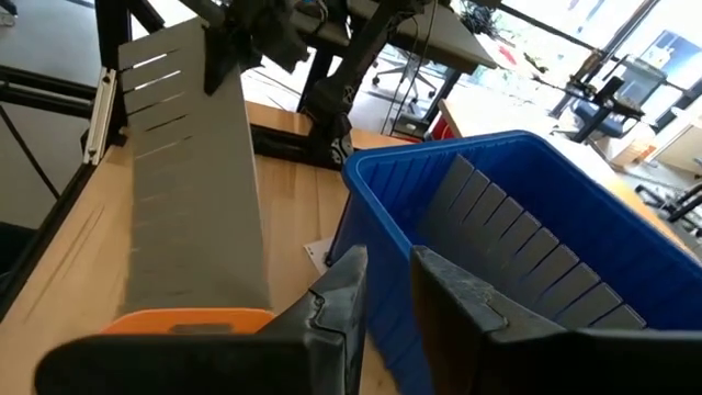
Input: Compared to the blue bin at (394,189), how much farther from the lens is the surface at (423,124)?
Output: It's 219.3 cm deeper.
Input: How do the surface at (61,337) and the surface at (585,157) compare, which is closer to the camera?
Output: The surface at (61,337) sits closer.
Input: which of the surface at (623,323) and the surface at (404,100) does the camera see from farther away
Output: The surface at (404,100) is the more distant one.
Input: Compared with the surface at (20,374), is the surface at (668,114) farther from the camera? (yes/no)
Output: yes
